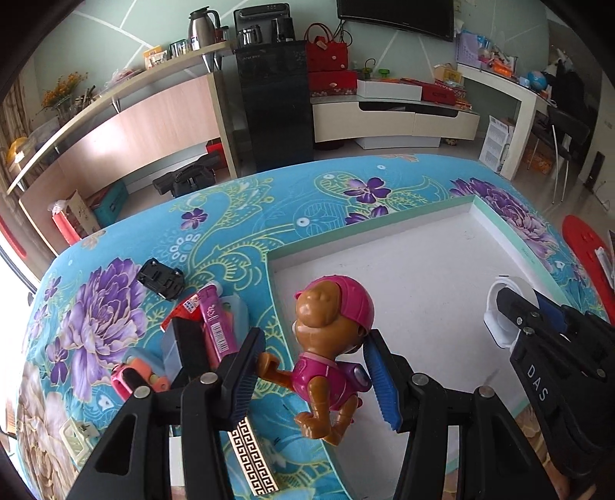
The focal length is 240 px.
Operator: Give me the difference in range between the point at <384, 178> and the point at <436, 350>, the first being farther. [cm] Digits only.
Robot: 15.2
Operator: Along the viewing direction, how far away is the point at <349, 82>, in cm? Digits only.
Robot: 104.4
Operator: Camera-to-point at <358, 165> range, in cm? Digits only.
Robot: 34.8
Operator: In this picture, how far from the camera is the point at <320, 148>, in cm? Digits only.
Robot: 129.9
